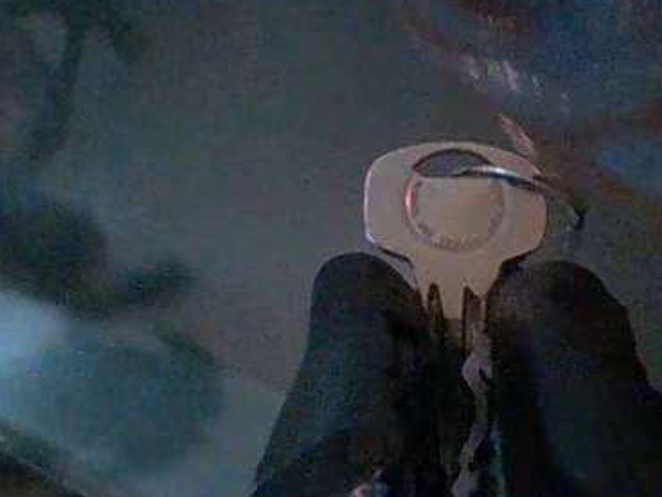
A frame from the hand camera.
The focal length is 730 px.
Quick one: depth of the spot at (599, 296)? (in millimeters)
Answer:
Approximately 82 mm.
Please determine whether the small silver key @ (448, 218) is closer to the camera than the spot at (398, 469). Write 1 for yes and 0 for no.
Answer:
0
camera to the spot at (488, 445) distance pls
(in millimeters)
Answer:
Approximately 76 mm.
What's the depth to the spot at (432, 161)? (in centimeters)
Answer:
Approximately 10.0 cm.
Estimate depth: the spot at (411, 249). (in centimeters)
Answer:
Approximately 9.3 cm.
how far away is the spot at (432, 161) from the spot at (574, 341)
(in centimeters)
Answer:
Approximately 3.6 cm.
